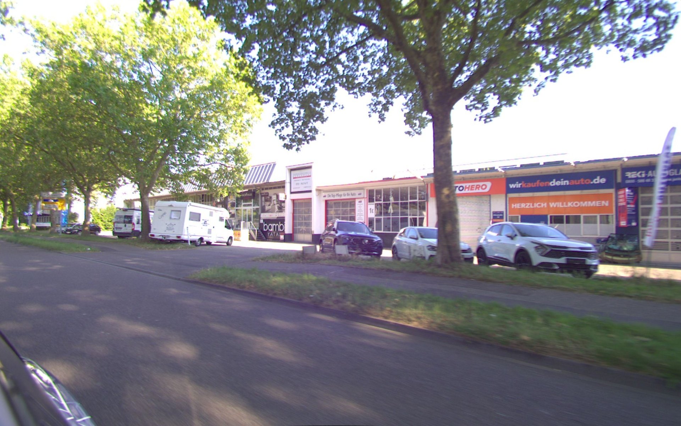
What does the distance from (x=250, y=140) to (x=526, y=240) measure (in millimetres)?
20972

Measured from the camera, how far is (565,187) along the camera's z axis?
65.8 feet

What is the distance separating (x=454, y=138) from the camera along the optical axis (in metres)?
9.50

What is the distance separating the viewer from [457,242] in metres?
9.18

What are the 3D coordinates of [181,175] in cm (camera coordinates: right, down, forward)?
(-1137, -256, 2607)

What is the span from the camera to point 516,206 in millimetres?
21961

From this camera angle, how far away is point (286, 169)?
41.9 m

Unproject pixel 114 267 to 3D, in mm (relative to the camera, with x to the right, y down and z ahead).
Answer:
(-7473, 1839, 11993)

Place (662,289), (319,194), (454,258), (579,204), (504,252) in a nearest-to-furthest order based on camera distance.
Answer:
(662,289), (454,258), (504,252), (579,204), (319,194)

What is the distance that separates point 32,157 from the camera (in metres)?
38.5

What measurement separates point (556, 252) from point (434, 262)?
3.20 metres

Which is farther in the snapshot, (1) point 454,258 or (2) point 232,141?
(2) point 232,141

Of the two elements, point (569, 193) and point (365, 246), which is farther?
point (569, 193)

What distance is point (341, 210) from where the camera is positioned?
35.4 m

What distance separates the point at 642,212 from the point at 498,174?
24.2 ft

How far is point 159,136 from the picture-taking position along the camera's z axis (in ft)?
69.8

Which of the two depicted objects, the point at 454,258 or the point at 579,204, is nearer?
the point at 454,258

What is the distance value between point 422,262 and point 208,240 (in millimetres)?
18564

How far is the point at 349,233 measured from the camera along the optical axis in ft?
43.3

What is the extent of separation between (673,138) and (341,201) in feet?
94.2

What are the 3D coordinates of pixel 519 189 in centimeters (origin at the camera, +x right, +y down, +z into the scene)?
(1129, -136, 2168)

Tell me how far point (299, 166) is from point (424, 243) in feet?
78.1

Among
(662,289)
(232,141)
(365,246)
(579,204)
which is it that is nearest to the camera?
(662,289)
